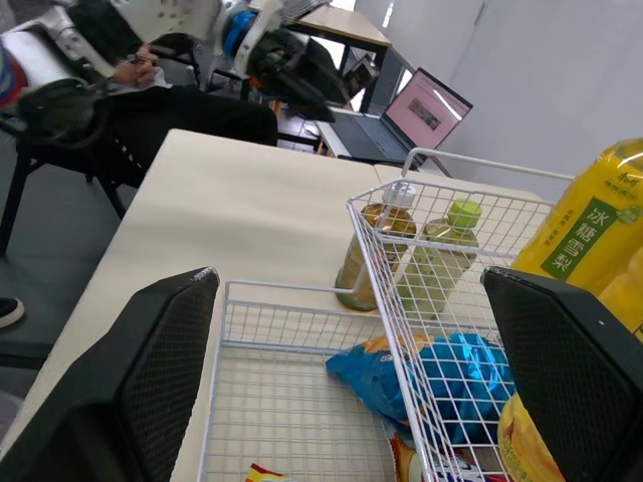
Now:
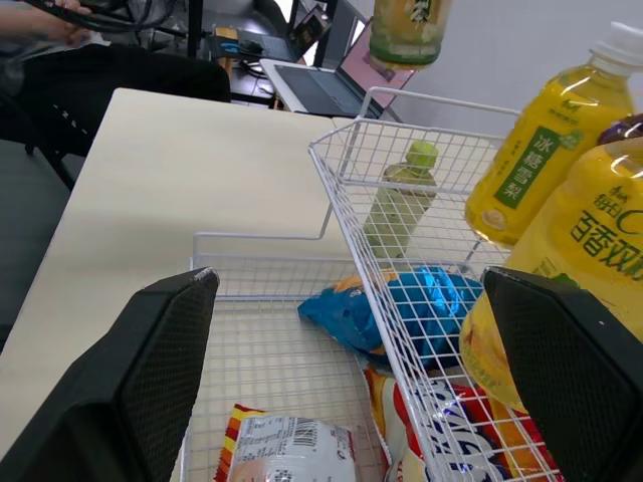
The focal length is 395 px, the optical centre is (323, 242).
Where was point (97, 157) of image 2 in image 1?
[147, 191]
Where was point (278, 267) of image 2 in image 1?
[309, 317]
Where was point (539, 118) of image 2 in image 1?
[593, 190]
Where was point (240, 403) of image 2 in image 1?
[258, 463]
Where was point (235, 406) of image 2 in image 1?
[252, 466]
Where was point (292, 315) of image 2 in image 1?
[320, 370]
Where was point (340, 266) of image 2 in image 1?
[371, 323]
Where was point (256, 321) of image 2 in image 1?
[282, 373]
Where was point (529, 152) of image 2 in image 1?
[582, 223]
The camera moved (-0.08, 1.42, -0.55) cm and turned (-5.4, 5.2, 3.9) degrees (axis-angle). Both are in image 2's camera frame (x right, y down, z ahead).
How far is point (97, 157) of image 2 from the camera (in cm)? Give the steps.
Same point in image 1: (147, 191)
Lens distortion: small
Corrected for the turn = (147, 191) rotated by (5.4, -5.2, -3.9) degrees = (94, 163)
Shift in y = 163 − 157 = 6 px, too small to triangulate
Estimated depth ≈ 50.0 cm
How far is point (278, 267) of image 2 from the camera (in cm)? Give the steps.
Same point in image 1: (309, 317)
Lens distortion: small
Corrected for the turn = (309, 317) rotated by (5.4, -5.2, -3.9) degrees = (277, 281)
Shift in y = 281 − 267 = 14 px
Pixels from centre = 281 − 242 = 39 px
Depth = (focal length × move down − pixels from centre × move ahead) ÷ shift = (395 × 1.42 − 39 × (-0.55)) ÷ 14 = (560.9 − (-21.45)) ÷ 14 = 582.35 ÷ 14 = 41.6 cm
